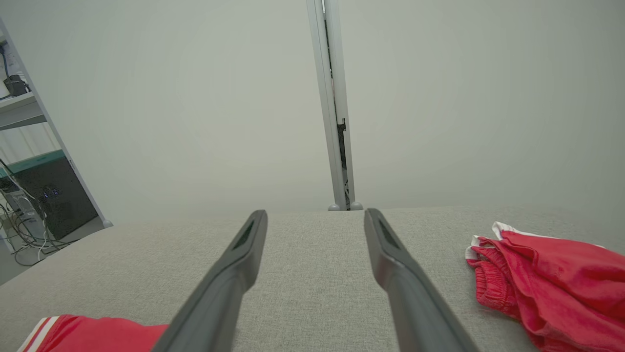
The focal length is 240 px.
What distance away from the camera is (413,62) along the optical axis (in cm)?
57.9

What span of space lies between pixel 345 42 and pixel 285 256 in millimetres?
544

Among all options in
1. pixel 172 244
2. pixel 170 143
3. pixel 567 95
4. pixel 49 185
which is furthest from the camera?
pixel 49 185

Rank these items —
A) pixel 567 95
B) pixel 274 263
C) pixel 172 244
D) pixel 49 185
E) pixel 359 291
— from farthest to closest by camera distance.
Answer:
pixel 49 185 → pixel 567 95 → pixel 172 244 → pixel 274 263 → pixel 359 291

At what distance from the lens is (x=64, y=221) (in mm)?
1306

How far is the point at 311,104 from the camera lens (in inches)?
26.01

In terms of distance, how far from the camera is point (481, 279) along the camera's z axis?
23.3 centimetres

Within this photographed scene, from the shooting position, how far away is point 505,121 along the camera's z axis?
0.59 metres

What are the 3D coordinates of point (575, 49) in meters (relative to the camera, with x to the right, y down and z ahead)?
(0.588, -0.327, 0.497)

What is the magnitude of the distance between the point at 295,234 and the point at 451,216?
26.2 centimetres

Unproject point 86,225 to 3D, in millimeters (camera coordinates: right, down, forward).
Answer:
(-1391, 178, 1436)

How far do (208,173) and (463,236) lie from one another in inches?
29.23

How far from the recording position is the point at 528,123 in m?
0.58

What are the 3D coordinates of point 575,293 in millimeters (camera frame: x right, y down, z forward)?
(211, 78, 182)

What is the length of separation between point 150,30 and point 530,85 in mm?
984

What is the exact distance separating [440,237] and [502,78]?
1.586ft

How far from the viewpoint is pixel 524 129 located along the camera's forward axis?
58.5cm

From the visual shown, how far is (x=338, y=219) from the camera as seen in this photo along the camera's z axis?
0.44 metres

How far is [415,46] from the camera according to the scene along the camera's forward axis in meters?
0.56

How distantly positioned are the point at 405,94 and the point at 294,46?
0.31m

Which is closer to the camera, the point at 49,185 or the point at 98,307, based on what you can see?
the point at 98,307

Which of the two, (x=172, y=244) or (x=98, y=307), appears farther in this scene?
(x=172, y=244)

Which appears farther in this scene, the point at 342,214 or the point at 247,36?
the point at 247,36
